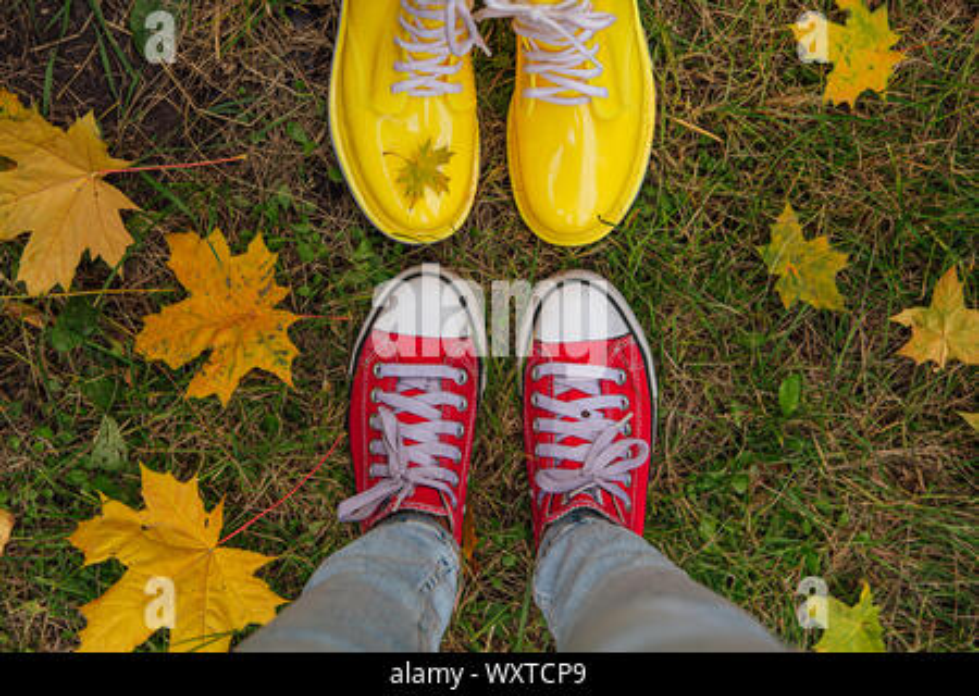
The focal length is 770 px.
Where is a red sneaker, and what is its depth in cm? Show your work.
Location: (416, 399)
Opposite edges: (401, 510), (434, 266)
Size in the image = sqrt((434 - 401)^2 + (510 - 266)^2) = 246 px
Real size: about 19.2 cm
Depth = focal length * real size / size in the image = 770 * 19.2 / 246 = 60.1 cm
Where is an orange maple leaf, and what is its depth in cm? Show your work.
Location: (170, 573)
Opposite edges: (77, 529), (268, 620)
Size in the image = sqrt((268 - 77)^2 + (620 - 529)^2) = 212 px
Real size: about 15.5 cm
Depth = focal length * real size / size in the image = 770 * 15.5 / 212 = 56.3 cm
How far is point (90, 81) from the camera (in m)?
0.596
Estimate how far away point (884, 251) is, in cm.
61.0
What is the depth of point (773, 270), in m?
0.598
